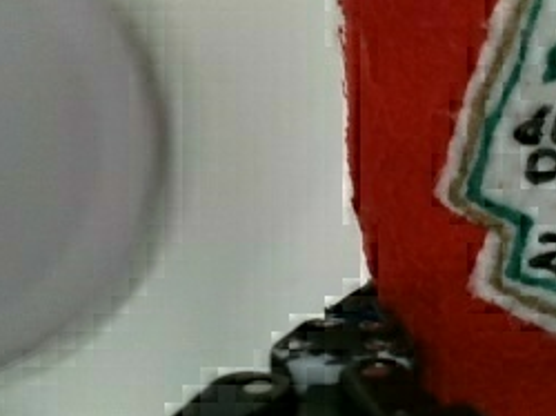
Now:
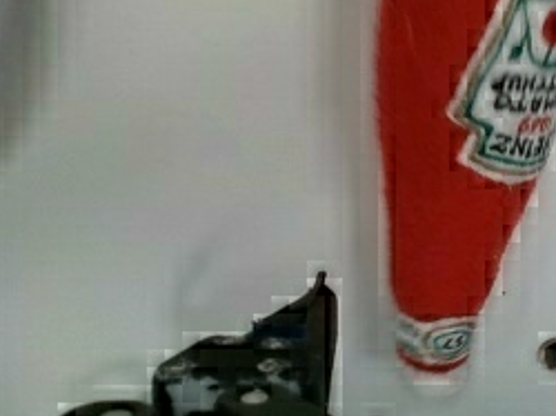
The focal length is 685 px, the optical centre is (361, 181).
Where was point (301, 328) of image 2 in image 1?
on the gripper
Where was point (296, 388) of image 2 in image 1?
on the gripper
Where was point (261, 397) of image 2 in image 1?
on the gripper
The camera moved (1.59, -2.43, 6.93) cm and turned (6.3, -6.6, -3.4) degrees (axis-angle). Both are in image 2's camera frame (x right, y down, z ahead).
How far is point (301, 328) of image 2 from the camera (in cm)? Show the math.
In image 1: it moves with the camera, so can't triangulate
Depth ≈ 12.9 cm
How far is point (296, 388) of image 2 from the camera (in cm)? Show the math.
In image 1: it moves with the camera, so can't triangulate
Depth ≈ 10.9 cm
